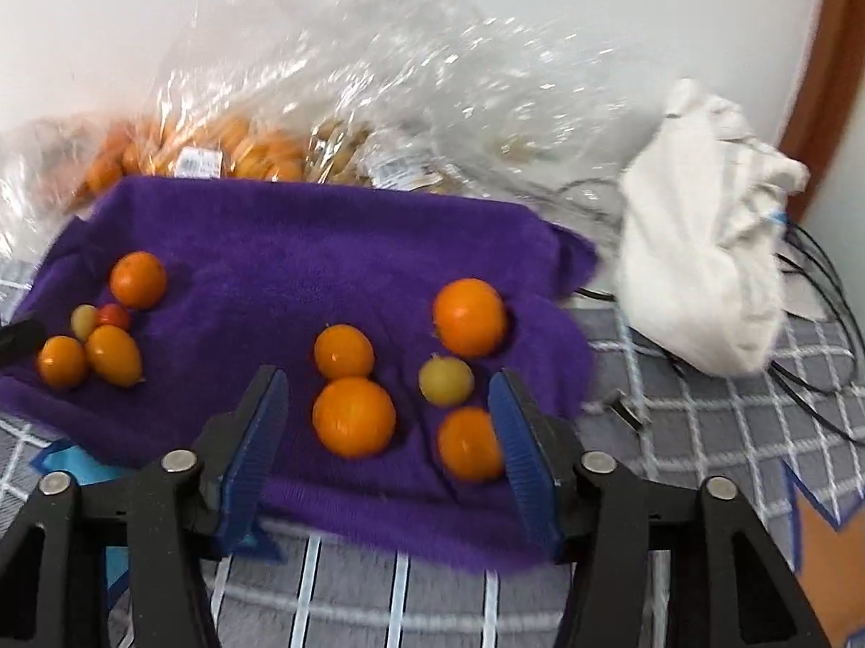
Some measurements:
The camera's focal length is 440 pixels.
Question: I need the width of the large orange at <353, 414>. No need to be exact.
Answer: 0.04 meters.

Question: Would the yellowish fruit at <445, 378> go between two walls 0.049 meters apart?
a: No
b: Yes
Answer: b: Yes

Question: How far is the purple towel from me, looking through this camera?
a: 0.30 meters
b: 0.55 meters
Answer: a: 0.30 meters

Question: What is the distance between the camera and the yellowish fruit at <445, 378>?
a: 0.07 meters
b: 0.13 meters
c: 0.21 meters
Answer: c: 0.21 meters

